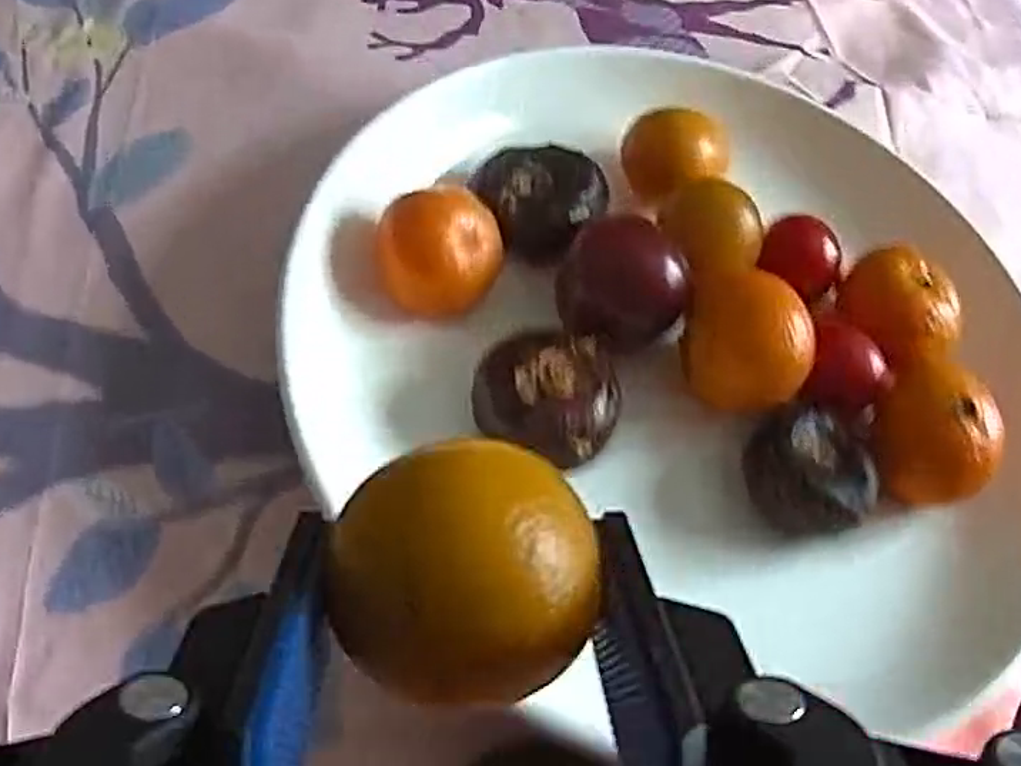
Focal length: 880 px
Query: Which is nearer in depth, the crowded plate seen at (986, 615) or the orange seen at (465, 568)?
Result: orange
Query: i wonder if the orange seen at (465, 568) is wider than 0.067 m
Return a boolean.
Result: false
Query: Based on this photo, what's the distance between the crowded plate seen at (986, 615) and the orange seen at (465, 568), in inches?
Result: 7.7
